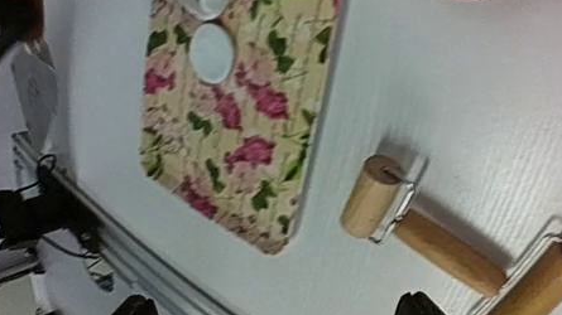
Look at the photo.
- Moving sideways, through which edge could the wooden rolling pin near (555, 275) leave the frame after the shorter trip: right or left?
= right
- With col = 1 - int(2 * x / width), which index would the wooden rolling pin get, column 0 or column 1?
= column 0
